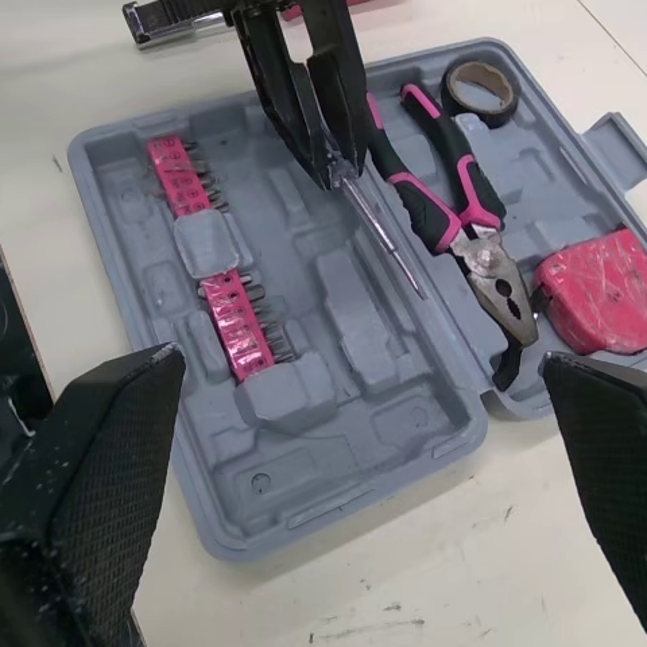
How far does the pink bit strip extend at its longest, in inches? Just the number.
1.8
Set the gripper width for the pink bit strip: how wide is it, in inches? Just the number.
0.6
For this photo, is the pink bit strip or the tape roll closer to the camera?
pink bit strip
